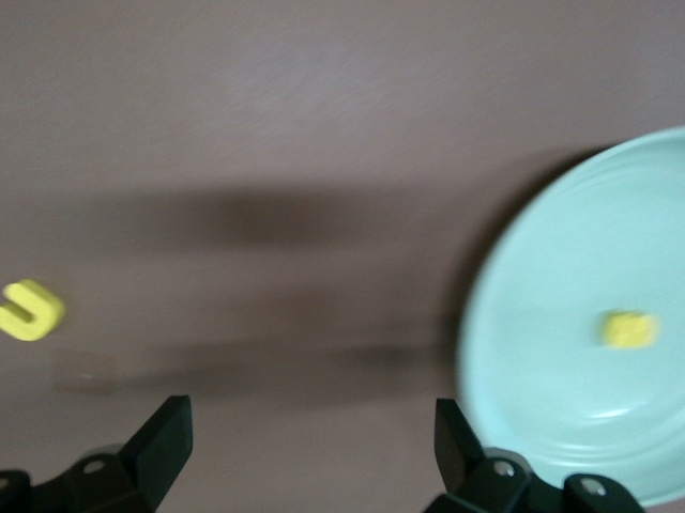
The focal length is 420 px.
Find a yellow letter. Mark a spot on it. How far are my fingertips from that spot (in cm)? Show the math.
Where the fingertips would meet: pixel (317, 408), depth ≈ 16.4 cm
Yellow letter: pixel (625, 328), depth ≈ 21.3 cm
Forward = object depth - fingertip depth = 21.3 - 16.4 = 4.9 cm
Right of the fingertips ≈ 15.7 cm
Down from the fingertips ≈ -2.3 cm
Total distance = √(forward² + right² + down²) = √(4.9² + 15.7² + (-2.3)²) = 16.6 cm
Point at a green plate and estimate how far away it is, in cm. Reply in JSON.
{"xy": [583, 353], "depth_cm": 22.0}
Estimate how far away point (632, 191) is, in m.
0.202
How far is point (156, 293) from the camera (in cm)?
19.7
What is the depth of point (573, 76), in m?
0.193
